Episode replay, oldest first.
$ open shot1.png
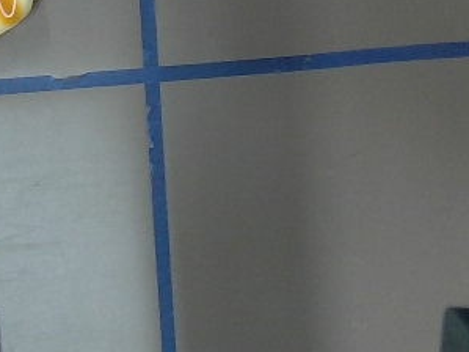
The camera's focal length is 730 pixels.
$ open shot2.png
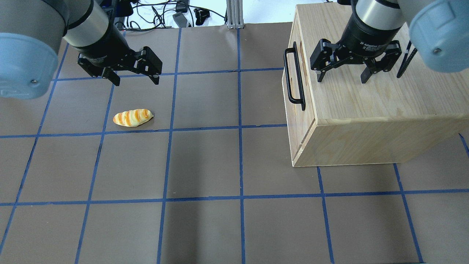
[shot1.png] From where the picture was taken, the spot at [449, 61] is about 48.4 cm away.
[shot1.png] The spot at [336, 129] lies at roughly 48.4 cm from the camera.
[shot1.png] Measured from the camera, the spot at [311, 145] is 48.4 cm away.
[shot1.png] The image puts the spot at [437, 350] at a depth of 52.3 cm.
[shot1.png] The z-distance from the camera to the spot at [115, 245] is 48.2 cm.
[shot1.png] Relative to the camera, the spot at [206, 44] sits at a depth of 46.3 cm.
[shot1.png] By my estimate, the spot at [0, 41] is 44.7 cm from the camera.
